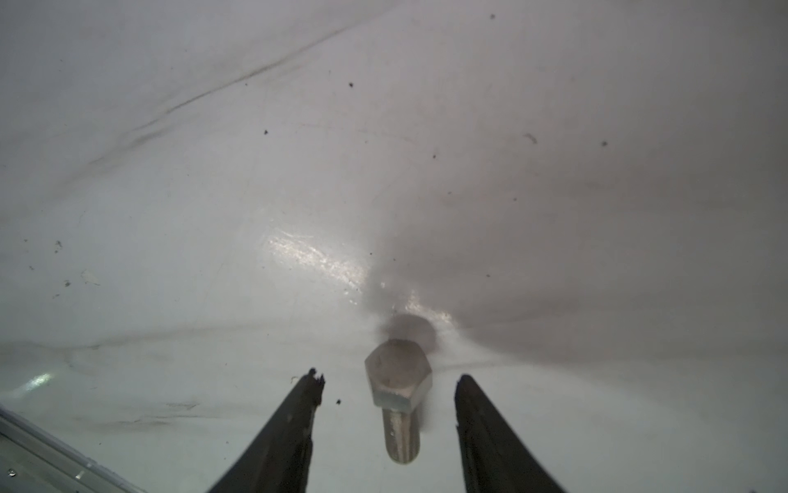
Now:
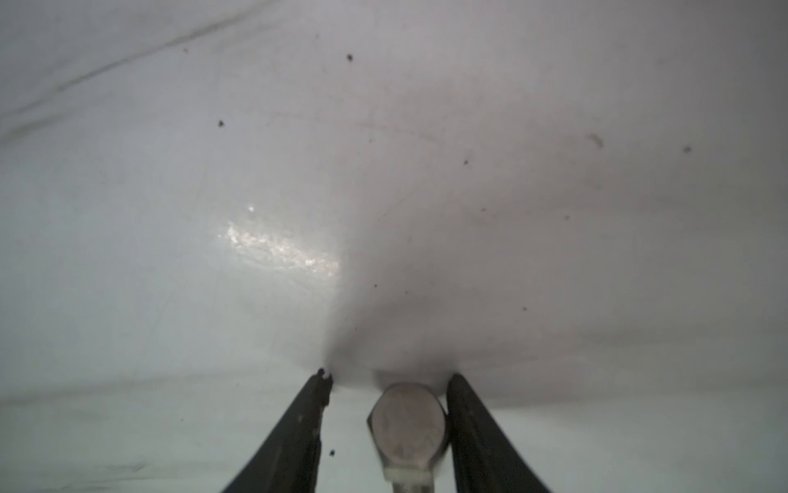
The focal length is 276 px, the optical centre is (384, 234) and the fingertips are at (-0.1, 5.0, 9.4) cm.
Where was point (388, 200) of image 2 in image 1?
[379, 186]
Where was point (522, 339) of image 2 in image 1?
[487, 303]
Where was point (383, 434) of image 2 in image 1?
[375, 369]
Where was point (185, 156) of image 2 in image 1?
[241, 156]
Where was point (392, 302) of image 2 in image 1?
[384, 267]
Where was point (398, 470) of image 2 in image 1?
[386, 397]
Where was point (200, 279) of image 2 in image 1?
[245, 246]
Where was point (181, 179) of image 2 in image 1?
[237, 172]
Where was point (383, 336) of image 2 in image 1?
[377, 296]
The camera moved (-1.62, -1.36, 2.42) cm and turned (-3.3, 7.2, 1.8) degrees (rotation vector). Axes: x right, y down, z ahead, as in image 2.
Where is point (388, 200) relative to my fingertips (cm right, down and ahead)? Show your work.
In image 1: (379, 186)
Lens distortion: small
With the camera's turn undone = (379, 186) rotated by (3.3, -7.2, -1.8) degrees = (342, 170)
Disparity in x = 342 - 388 = -46 px
Pixels from centre = 342 - 384 = -42 px
Depth = (focal length * move right - pixels from centre * move ahead) / disparity = (276 * (-1.62) - (-42) * 2.42) / (-46) = (-447.12 - (-101.64)) / (-46) = -345.48 / (-46) = 7.5 cm
Right of the camera = (x - centre x) * depth / focal length = (388 - 384) * 7.5 / 276 = 0.1 cm
Down from the camera = (y - centre y) * depth / focal length = (200 - 234) * 7.5 / 276 = -0.9 cm
Offset = (right, down, depth) - fingertips = (0.1, -0.9, 7.5) - (-0.1, 5.0, 9.4) = (0.2, -5.9, -1.9) cm
Would closing now pinch that exact spot? no
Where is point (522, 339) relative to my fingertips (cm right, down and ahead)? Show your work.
In image 1: (487, 303)
Lens distortion: small
With the camera's turn undone = (487, 303) rotated by (3.3, -7.2, -1.8) degrees = (450, 281)
Disparity in x = 450 - 522 = -72 px
Pixels from centre = 450 - 384 = 66 px
Depth = (focal length * move right - pixels from centre * move ahead) / disparity = (276 * (-1.62) - 66 * 2.42) / (-72) = (-447.12 - 159.72) / (-72) = -606.84 / (-72) = 8.4 cm
Right of the camera: about 4.2 cm
Down from the camera: about 3.0 cm
Offset = (right, down, depth) - fingertips = (4.2, 3.0, 8.4) - (-0.1, 5.0, 9.4) = (4.3, -2.0, -1.0) cm
Would closing now pinch that exact spot? no
